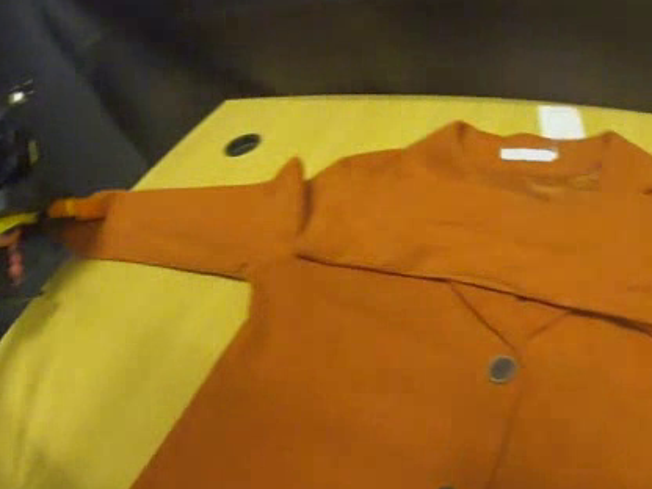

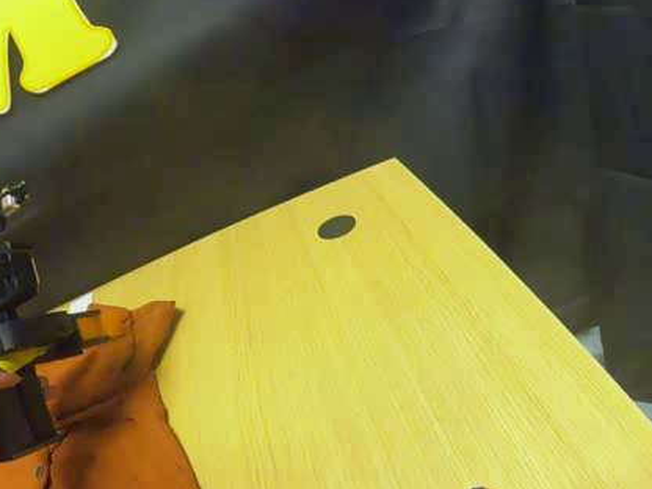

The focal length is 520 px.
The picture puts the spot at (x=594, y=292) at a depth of 98.2 cm.
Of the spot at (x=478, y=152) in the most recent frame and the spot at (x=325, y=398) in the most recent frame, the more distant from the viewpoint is the spot at (x=478, y=152) in the most recent frame.
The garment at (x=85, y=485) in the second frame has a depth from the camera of 44.5 cm.
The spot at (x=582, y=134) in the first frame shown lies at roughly 52.8 cm from the camera.
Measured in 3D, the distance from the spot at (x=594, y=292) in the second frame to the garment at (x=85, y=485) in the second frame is 102.2 cm.
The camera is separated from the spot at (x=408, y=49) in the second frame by 73.8 cm.
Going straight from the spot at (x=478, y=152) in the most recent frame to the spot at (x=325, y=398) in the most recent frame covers 58.4 cm.
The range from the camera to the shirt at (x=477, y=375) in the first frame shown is 33.8 cm.
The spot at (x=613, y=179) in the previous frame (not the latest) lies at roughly 44.4 cm from the camera.
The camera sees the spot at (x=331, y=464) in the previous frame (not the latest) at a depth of 31.3 cm.
